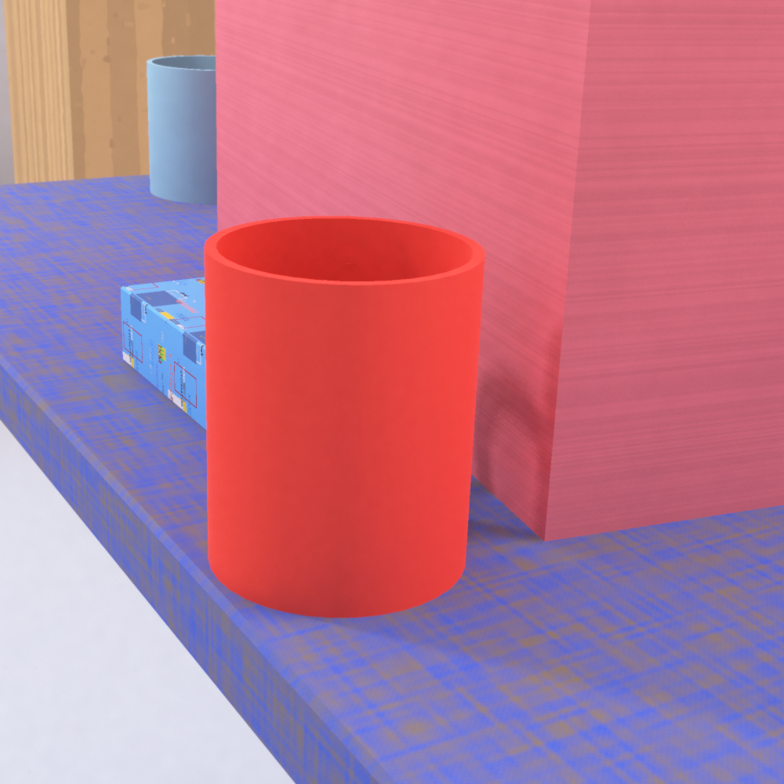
the mug @ <340, 411> z distance from camera:
320 millimeters
distance from camera to the spot at pixel <241, 284>:
318 millimeters
camera depth of the spot at pixel <749, 486>:
408 millimeters
measured depth of the spot at pixel <622, 464>:
386 millimeters
the spot at pixel <339, 287> depth estimate:
309 millimeters
the spot at pixel <339, 287> to the spot at pixel <252, 377> straight line:
34 millimeters
lens-to-spot at pixel <252, 377> distance:
324 millimeters
sensor-to-spot at pixel <373, 132> distance:
482 millimeters
